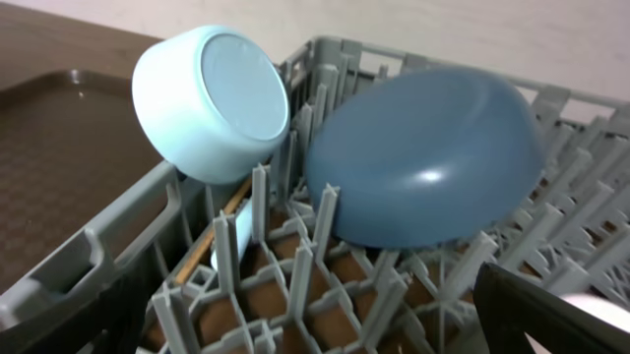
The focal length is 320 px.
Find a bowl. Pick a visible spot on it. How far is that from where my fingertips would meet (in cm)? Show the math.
Where the fingertips would meet: pixel (311, 292), depth ~ 9.5 cm
Bowl: pixel (213, 103), depth ~ 19.7 cm
Forward = object depth - fingertip depth = 19.7 - 9.5 = 10.2 cm
Right of the fingertips ~ -6.1 cm
Down from the fingertips ~ -7.9 cm
Total distance = sqrt(forward**2 + right**2 + down**2) = sqrt(10.2**2 + (-6.1)**2 + (-7.9)**2) = 14.3 cm
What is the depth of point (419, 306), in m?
0.250
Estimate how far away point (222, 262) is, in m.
0.215
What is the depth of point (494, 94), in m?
0.233
